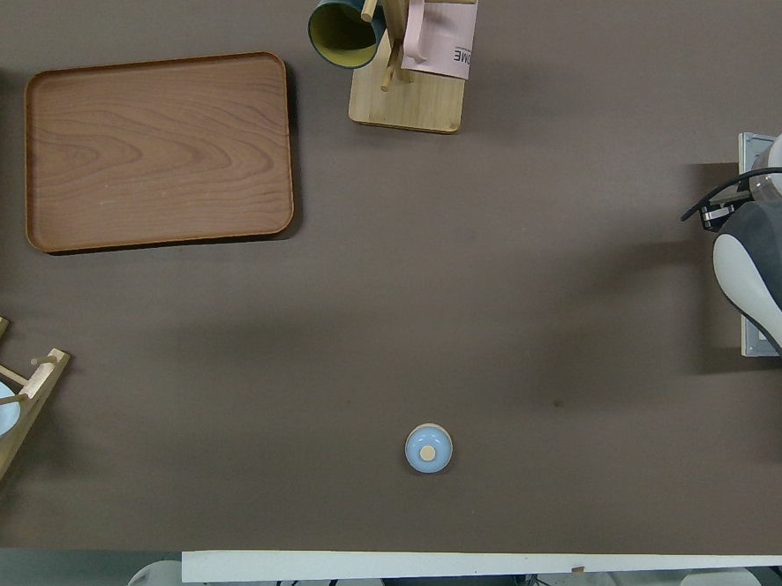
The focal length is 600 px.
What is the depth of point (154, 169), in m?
0.852
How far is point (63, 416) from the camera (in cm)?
83.0
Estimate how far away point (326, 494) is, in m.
0.823
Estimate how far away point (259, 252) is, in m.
0.851
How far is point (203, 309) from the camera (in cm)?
84.3
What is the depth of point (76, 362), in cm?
83.7
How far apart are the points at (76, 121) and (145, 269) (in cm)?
24.3
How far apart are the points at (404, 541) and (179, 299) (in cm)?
45.6
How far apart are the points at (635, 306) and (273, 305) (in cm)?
50.9
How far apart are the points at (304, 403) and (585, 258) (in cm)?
44.5
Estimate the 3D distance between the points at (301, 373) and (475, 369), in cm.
24.3
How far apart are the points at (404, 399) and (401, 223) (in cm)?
24.7
